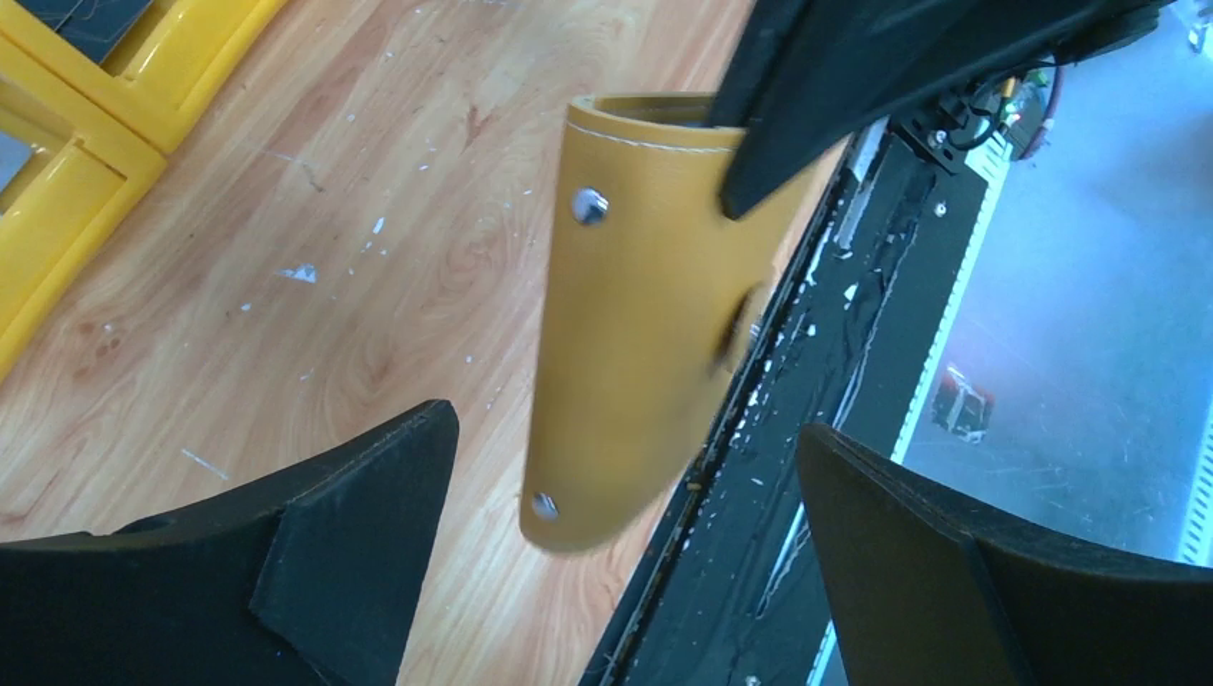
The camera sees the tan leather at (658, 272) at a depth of 11.5 cm.
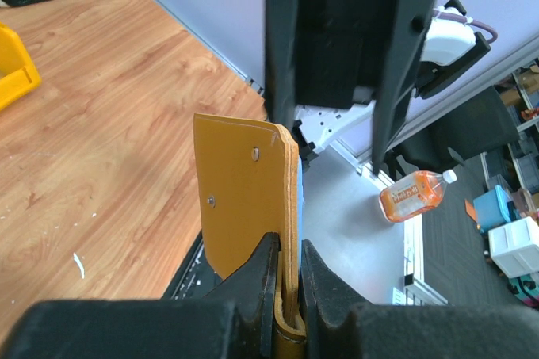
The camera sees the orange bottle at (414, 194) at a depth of 86.4 cm.
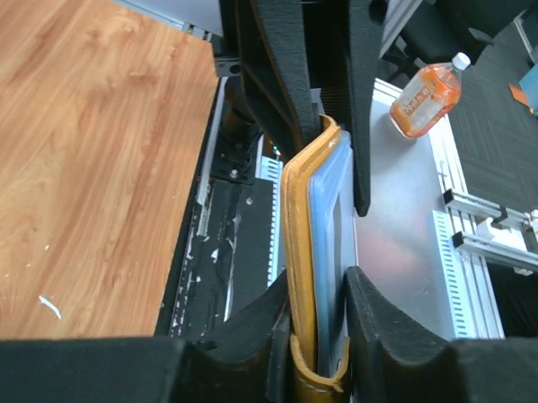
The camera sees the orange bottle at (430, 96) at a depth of 80.7 cm.
